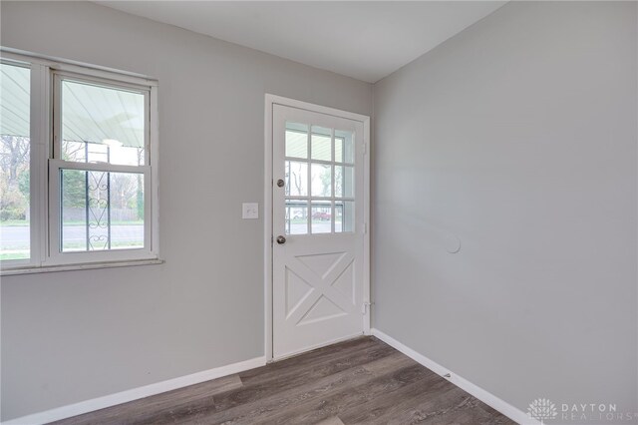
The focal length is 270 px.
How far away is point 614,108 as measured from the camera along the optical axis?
1.22 meters

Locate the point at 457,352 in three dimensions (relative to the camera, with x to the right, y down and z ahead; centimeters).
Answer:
(100, 101, 192)

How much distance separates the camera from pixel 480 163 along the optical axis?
69.6 inches

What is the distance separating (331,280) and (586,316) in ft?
5.51

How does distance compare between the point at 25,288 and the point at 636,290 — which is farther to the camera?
the point at 25,288

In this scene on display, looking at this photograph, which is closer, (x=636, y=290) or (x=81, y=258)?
(x=636, y=290)

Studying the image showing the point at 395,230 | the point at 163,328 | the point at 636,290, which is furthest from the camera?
the point at 395,230

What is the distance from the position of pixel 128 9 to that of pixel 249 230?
1625mm

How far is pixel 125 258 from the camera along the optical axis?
1.74 meters

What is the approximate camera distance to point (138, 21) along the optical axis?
1735 millimetres

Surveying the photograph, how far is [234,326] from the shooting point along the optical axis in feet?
6.70

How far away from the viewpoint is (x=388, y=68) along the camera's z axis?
93.2 inches

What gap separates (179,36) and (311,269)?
203 cm

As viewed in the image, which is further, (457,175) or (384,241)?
(384,241)

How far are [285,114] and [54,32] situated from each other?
56.8 inches

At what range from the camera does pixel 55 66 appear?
158cm

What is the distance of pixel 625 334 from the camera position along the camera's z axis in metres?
1.21

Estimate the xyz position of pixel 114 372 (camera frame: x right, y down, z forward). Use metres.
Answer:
(-1.31, 1.02, 1.70)

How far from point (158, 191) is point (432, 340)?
7.58ft

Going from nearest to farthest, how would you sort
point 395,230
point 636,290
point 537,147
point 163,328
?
point 636,290
point 537,147
point 163,328
point 395,230

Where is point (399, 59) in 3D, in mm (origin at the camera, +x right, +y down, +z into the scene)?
(673, -1282, 2227)

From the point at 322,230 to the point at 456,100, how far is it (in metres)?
1.46

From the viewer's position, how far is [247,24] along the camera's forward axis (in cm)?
181
